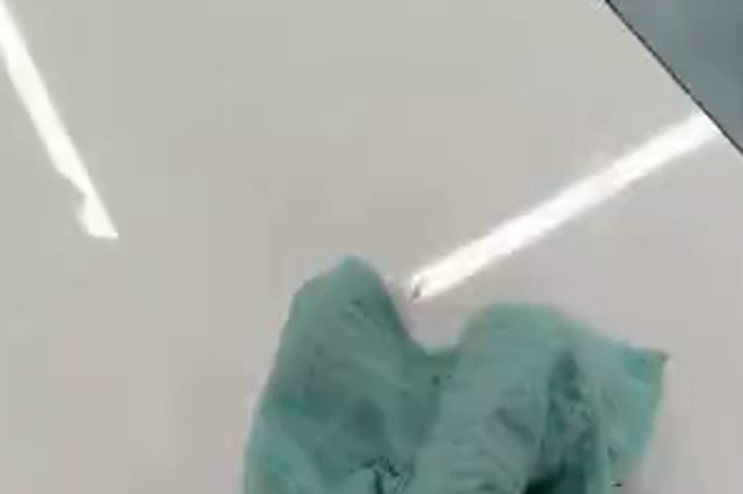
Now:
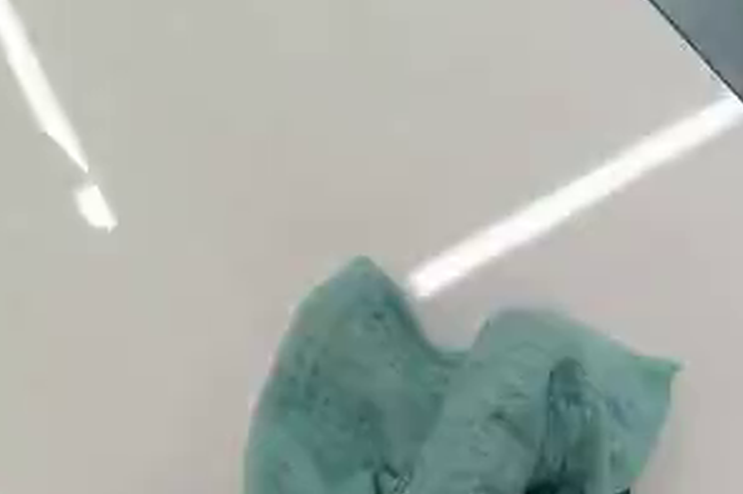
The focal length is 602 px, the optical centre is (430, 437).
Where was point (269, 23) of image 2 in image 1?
[261, 72]
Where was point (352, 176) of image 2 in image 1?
[345, 232]
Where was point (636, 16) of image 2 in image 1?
[634, 64]
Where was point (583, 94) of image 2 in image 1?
[580, 145]
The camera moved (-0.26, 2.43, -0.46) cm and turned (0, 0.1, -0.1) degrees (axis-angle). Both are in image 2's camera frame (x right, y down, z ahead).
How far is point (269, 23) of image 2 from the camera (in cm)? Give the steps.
Same point in image 1: (261, 72)
Lens distortion: small
Without the rotation = (261, 72) rotated by (0, -0.1, 0.1) degrees = (261, 72)
Disparity in y = 72 - 23 = 49 px
Pixels from centre = 72 - 437 = -365 px
Depth = (focal length * move down - pixels from centre * move ahead) / disparity = (602 * 2.43 - (-365) * (-0.46)) / 49 = (1462.86 - 167.9) / 49 = 1294.96 / 49 = 26.4 cm
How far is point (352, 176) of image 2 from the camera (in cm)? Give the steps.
Same point in image 1: (345, 232)
Lens distortion: small
Without the rotation = (345, 232) rotated by (0, -0.1, 0.1) degrees = (344, 232)
Disparity in y = 232 - 176 = 56 px
Pixels from centre = 232 - 437 = -205 px
Depth = (focal length * move down - pixels from centre * move ahead) / disparity = (602 * 2.43 - (-205) * (-0.46)) / 56 = (1462.86 - 94.3) / 56 = 1368.56 / 56 = 24.4 cm
